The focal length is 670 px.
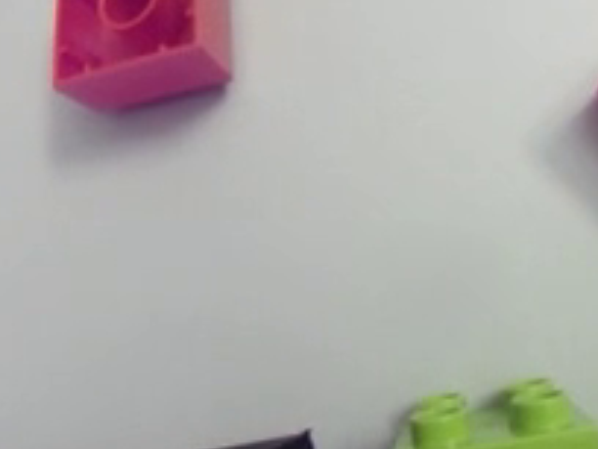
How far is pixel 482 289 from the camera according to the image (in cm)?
12.0

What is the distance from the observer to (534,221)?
119 millimetres

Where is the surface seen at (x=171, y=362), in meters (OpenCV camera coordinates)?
(-0.027, 0.027, 0.132)

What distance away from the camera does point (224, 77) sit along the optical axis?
0.430 feet

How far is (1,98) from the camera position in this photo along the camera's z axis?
0.15m

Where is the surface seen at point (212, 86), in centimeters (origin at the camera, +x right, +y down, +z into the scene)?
(-1.9, -2.8, 13.6)

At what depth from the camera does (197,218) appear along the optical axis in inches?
5.28

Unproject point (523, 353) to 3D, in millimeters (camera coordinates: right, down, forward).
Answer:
(41, 24, 117)

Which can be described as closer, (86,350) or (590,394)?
(590,394)

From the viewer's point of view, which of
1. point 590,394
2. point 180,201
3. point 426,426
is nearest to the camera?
point 426,426

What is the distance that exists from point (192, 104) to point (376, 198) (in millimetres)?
44

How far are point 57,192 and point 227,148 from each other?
1.64 inches

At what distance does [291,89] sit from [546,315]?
0.219 feet

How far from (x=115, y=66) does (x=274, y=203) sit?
4.1 cm

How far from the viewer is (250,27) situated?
0.447ft

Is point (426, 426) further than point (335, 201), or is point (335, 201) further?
point (335, 201)

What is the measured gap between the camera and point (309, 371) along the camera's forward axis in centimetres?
12.6

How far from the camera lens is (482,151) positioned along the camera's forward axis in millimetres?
122

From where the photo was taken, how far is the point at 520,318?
0.12 m

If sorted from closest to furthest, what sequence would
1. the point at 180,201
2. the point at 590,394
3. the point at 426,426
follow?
the point at 426,426 → the point at 590,394 → the point at 180,201

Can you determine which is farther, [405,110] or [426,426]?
[405,110]

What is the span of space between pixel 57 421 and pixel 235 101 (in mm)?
79

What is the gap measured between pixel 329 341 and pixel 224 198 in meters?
0.04
